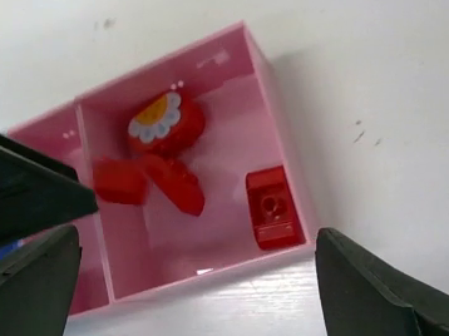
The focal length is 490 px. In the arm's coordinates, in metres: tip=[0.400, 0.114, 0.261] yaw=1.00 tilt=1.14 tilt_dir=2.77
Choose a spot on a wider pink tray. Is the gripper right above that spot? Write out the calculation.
Wider pink tray: pixel (151, 247)
Where the gripper would land: (335, 270)
Gap right in the image ≈ -0.152 m
Gap up in the image ≈ 0.021 m
Image right, in the arm's axes = (cos(yaw), sin(yaw)) = (cos(1.00), sin(1.00)) = (0.540, 0.841)
Image up, in the arm's axes = (-sin(yaw), cos(yaw)) = (-0.841, 0.540)
Move = gap right × image right + gap up × image up = -0.152 × (0.540, 0.841) + 0.021 × (-0.841, 0.540) = (-0.100, -0.116) m
Target = tip + move = (0.400, 0.114) + (-0.100, -0.116) = (0.300, -0.002) m
Distance to move = √((-0.100)² + (-0.116)²) = 0.153 m
Lined up (within 0.02 m)? 0.153 ≥ 0.02, so no
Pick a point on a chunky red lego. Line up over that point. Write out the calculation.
Chunky red lego: pixel (171, 123)
Where the gripper would land: (335, 270)
Gap right in the image ≈ -0.119 m
Gap up in the image ≈ 0.117 m
Image right, in the arm's axes = (cos(yaw), sin(yaw)) = (cos(1.00), sin(1.00)) = (0.540, 0.841)
Image up, in the arm's axes = (-sin(yaw), cos(yaw)) = (-0.841, 0.540)
Move = gap right × image right + gap up × image up = -0.119 × (0.540, 0.841) + 0.117 × (-0.841, 0.540) = (-0.163, -0.037) m
Target = tip + move = (0.400, 0.114) + (-0.163, -0.037) = (0.237, 0.077) m
Distance to move = √((-0.163)² + (-0.037)²) = 0.167 m
Lined up before the move (within 0.02 m)? 0.167 ≥ 0.02, so no
